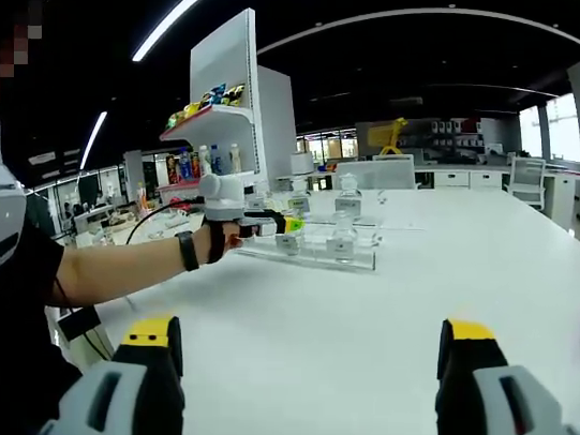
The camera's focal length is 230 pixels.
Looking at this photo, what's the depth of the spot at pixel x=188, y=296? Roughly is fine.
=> That's 35 cm.
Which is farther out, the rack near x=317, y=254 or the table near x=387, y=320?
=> The farther one is the rack.
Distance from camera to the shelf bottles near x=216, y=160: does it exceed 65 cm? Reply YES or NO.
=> YES
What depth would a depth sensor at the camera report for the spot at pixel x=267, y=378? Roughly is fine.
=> Its depth is about 18 cm.
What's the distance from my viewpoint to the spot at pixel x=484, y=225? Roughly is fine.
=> It's about 43 cm away.
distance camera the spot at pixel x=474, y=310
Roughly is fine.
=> It's roughly 20 cm from the lens.
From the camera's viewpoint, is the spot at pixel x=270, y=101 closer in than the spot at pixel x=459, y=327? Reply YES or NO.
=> NO
